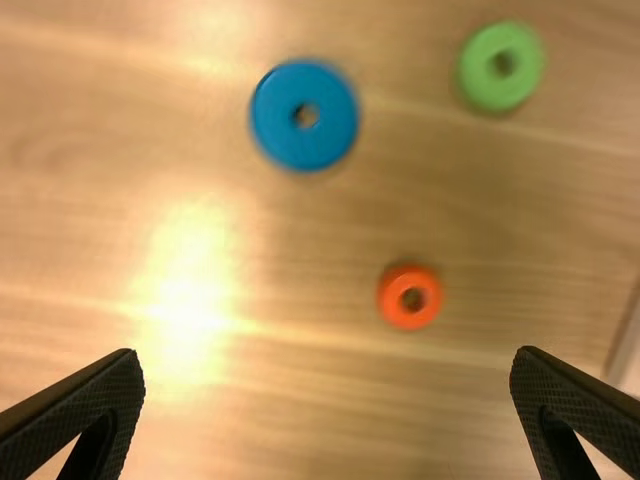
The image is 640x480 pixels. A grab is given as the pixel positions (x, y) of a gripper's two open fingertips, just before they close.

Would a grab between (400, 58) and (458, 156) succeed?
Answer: No

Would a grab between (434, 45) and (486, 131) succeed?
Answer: No

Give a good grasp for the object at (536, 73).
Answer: [[465, 20], [515, 122]]

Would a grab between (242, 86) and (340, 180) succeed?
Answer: Yes

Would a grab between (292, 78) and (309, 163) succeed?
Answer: No

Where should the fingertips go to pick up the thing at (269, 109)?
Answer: [[235, 106], [371, 135]]

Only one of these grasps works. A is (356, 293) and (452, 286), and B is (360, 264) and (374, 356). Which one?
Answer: A

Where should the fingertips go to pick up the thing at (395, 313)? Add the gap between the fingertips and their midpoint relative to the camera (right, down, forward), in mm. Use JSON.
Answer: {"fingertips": [[374, 326], [436, 258]], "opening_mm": 62, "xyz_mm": [55, 37, 266]}

